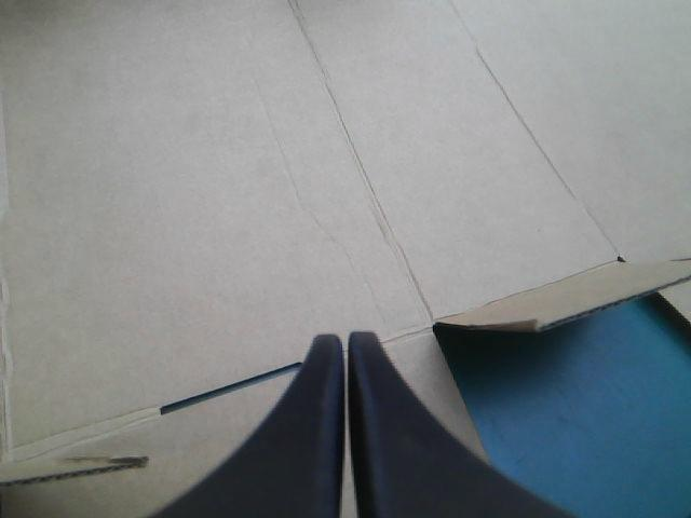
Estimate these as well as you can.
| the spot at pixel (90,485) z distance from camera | 0.207 meters |
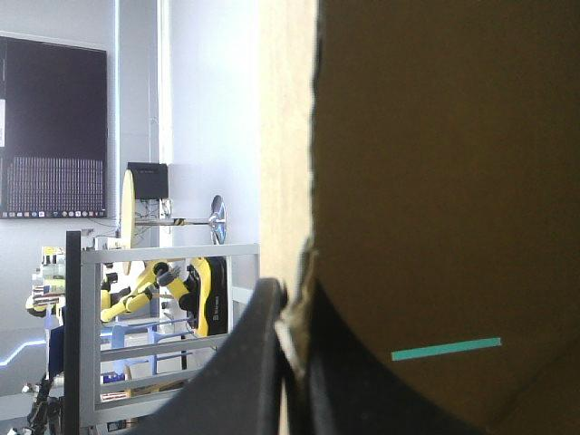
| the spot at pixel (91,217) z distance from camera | 4.278 meters |
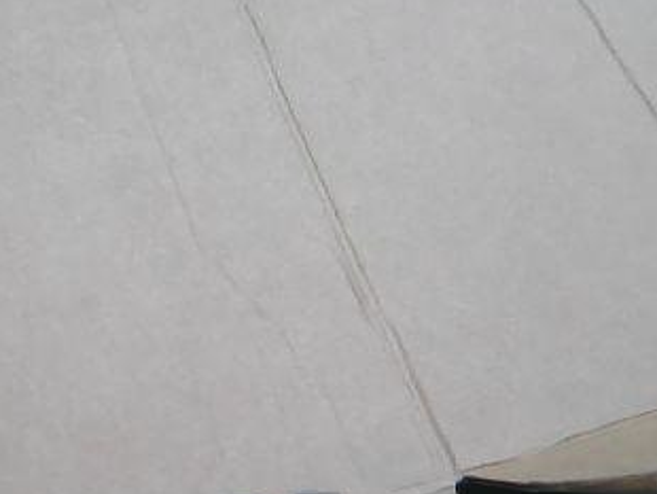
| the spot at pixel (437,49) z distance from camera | 0.316 meters |
